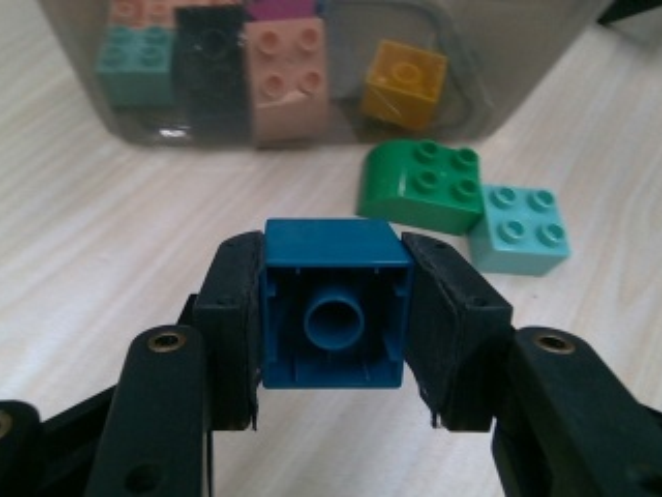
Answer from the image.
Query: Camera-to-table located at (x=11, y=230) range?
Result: ~0.170 m
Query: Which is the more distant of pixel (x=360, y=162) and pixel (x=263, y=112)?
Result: pixel (x=360, y=162)
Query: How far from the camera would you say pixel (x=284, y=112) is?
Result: ~0.187 m
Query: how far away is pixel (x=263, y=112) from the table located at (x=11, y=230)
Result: ~0.113 m
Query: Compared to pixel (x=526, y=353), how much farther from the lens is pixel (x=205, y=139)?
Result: ~0.126 m
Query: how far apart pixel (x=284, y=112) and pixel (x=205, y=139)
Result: ~0.038 m
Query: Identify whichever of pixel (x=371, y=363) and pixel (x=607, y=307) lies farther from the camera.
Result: pixel (x=607, y=307)
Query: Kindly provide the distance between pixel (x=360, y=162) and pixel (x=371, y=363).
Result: ~0.135 m
